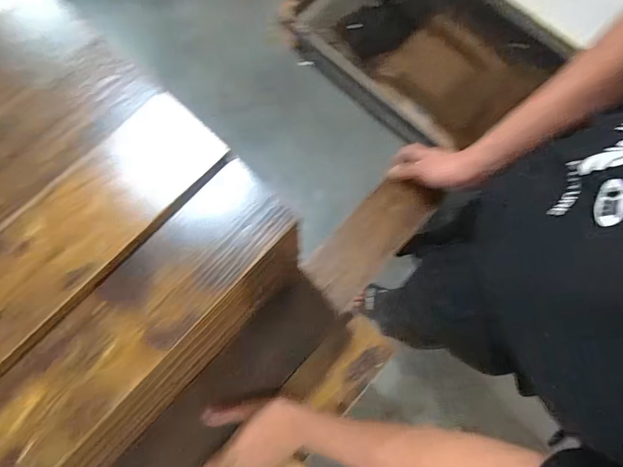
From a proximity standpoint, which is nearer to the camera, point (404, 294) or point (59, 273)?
point (59, 273)

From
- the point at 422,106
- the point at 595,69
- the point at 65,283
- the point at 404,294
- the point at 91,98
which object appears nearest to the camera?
the point at 65,283

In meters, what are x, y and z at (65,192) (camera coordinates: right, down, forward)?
(-0.246, -0.041, 0.391)

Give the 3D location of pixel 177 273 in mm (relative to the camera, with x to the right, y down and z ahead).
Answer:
(-133, 40, 387)

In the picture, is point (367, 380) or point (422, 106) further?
point (422, 106)

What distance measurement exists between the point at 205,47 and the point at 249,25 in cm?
21.7

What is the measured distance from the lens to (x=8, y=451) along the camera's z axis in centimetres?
34.1

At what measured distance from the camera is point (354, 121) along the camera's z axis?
1.607 metres

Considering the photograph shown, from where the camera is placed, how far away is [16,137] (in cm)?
40.0

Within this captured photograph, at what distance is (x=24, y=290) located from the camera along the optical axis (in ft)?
1.195

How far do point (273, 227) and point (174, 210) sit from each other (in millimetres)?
102

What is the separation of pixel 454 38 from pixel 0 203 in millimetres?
1741

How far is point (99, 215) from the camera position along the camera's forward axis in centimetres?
38.9

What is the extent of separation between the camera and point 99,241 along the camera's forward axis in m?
0.382

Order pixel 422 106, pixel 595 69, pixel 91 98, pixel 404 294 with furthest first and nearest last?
pixel 422 106 > pixel 404 294 > pixel 595 69 > pixel 91 98

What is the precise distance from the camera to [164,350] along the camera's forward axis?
37.0cm

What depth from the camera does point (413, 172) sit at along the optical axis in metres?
0.623

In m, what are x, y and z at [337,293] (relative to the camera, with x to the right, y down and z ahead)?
(0.042, 0.097, 0.631)

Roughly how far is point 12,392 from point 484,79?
67.07 inches

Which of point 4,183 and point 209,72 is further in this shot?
point 209,72

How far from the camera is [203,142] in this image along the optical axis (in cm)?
40.2

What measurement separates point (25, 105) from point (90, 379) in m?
0.289

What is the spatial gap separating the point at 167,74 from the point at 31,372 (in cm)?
154.5
